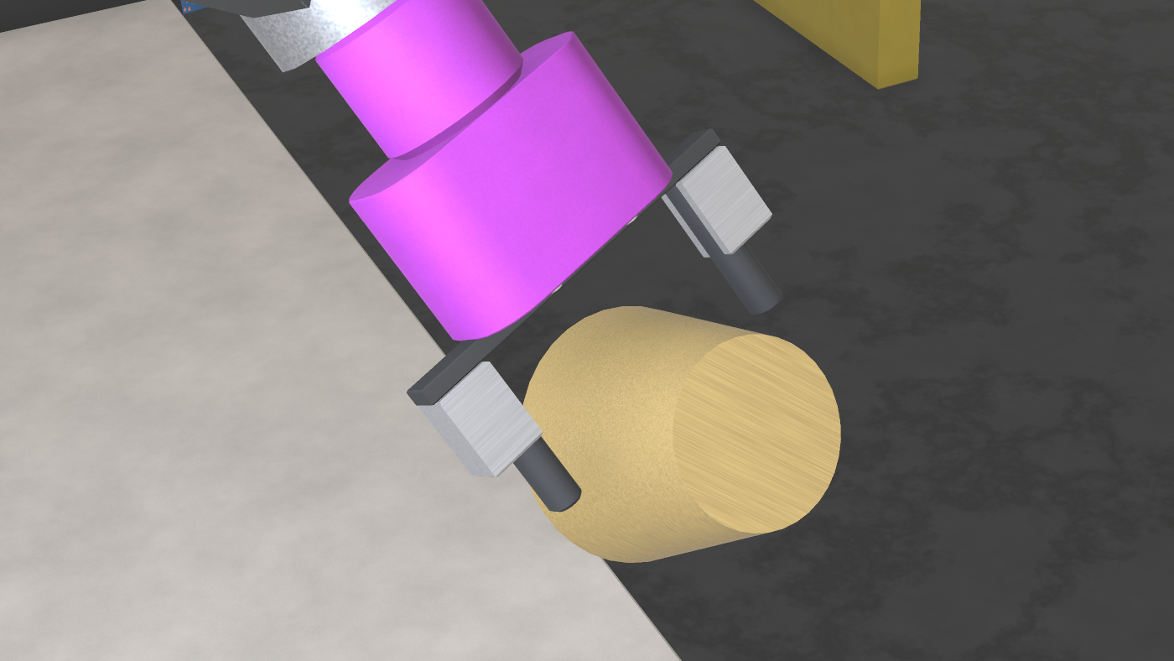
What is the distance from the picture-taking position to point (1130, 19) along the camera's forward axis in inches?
135.96

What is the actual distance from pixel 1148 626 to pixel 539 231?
1.73 meters

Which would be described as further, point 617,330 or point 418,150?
point 617,330

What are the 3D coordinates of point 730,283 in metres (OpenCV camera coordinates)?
(0.047, -0.015, 0.674)

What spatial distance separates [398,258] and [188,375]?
72.3cm

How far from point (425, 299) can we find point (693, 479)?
0.10m

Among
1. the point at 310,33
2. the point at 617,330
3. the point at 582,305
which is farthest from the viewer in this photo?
the point at 582,305

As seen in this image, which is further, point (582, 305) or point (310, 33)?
point (582, 305)

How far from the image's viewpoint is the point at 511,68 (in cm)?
61.4

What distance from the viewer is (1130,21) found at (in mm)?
3448

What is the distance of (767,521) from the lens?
62.9cm

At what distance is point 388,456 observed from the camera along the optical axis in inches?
48.51

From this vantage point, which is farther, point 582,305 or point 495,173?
point 582,305

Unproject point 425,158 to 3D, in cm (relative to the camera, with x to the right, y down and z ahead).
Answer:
(-4.7, -5.0, 60.4)

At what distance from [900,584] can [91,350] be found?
1.17m

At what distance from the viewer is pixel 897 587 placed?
2265 mm

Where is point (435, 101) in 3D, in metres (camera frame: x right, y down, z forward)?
(-0.044, -0.067, 0.602)

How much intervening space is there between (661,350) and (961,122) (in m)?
2.62

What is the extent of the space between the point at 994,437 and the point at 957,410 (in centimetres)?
6.9

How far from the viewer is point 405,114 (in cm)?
60.5

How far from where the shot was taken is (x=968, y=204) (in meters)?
2.96

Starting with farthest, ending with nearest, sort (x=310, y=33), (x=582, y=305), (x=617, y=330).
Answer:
(x=582, y=305), (x=617, y=330), (x=310, y=33)

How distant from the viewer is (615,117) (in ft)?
2.06
